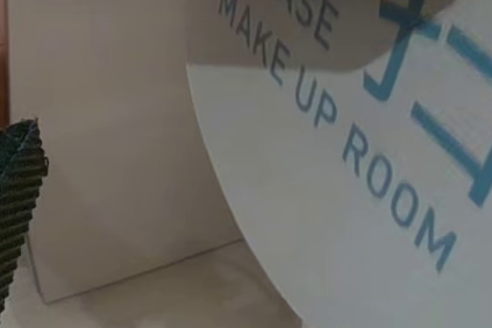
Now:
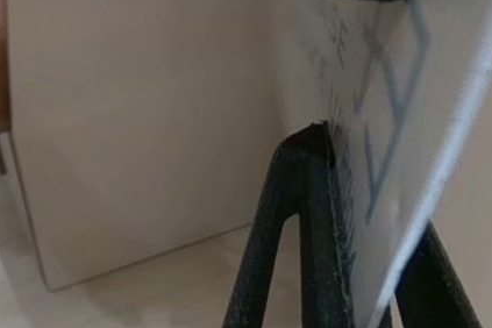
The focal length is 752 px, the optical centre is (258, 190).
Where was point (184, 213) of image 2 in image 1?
[180, 227]
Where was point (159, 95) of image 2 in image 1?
[158, 110]
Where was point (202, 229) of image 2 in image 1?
[199, 243]
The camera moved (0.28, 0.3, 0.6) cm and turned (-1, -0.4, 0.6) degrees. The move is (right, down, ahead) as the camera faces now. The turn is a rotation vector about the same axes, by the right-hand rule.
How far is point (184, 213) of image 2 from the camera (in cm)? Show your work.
Same point in image 1: (180, 227)
Lens distortion: small
With the camera's turn undone = (180, 227) rotated by (1, 0.4, -0.6) degrees = (186, 215)
Disparity in x = 186 - 184 = 2 px, too small to triangulate
Depth by eye: about 111.6 cm
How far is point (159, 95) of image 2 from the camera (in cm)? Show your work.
Same point in image 1: (158, 110)
Lens distortion: small
With the camera's turn undone = (158, 110) rotated by (1, 0.4, -0.6) degrees = (162, 98)
Disparity in x = 162 - 159 = 3 px, too small to triangulate
Depth by eye: about 94.9 cm
